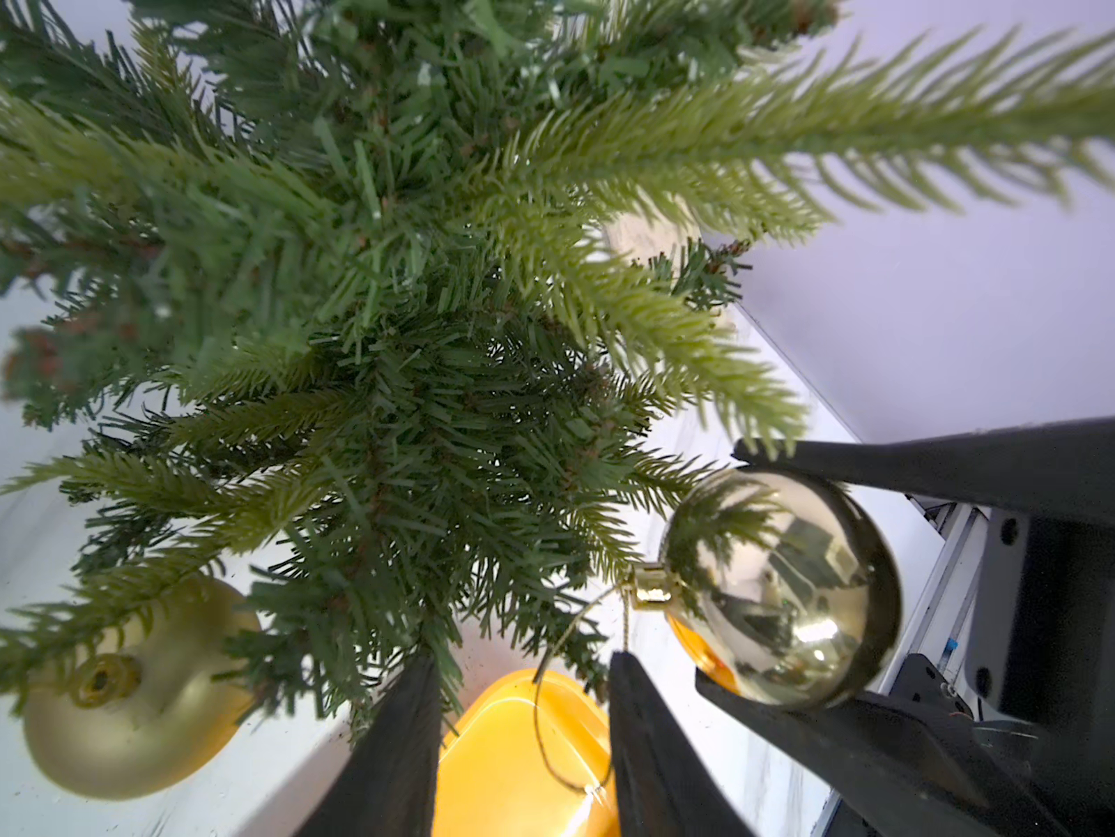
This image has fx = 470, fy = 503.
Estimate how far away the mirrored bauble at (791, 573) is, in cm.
11.4
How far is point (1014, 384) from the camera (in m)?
0.466
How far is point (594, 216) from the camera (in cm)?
10.0
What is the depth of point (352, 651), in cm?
10.1
